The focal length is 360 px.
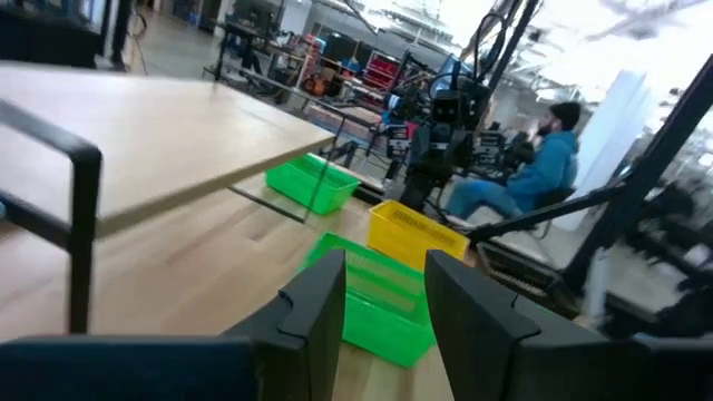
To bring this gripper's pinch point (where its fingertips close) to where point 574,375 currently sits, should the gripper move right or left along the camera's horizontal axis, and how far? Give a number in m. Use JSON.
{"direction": "right", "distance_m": 0.018}

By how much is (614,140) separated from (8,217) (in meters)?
3.900

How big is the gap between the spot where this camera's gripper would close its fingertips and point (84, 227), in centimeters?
12.4

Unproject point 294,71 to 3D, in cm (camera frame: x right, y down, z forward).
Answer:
(-52.2, -106.6, 291.1)

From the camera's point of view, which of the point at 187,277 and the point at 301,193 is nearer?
the point at 187,277

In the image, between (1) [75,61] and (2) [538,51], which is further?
(2) [538,51]

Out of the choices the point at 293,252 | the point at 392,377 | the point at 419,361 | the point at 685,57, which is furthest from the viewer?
the point at 685,57

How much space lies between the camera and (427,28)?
3299 mm

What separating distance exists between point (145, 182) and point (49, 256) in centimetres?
20.4

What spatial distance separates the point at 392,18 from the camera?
10.942 feet

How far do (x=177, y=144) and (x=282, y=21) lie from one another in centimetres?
359.8

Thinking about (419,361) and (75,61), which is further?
(75,61)

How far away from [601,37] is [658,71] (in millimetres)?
548

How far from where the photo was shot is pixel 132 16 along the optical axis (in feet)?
9.433

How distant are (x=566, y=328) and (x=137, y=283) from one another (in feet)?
1.173

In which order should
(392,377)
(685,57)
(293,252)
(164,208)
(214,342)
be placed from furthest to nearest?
(685,57)
(293,252)
(392,377)
(164,208)
(214,342)

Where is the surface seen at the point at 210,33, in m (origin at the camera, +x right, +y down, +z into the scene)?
(-1.407, -1.599, 3.375)

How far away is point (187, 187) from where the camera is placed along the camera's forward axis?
210 millimetres

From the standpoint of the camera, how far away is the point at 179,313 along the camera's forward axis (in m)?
0.313

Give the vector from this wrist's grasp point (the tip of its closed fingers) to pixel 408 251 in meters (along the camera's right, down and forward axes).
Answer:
(0.065, 0.053, 0.441)

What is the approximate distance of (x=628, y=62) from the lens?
3.085 m

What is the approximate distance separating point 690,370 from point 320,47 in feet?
12.142

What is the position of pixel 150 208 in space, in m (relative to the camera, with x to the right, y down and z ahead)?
(-0.108, 0.003, 0.185)

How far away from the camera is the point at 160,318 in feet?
0.987

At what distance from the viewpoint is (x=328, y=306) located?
71 millimetres

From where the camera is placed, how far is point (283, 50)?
9.936 ft

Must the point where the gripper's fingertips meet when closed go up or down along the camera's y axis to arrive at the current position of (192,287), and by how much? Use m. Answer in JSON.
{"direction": "down", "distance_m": 0.062}
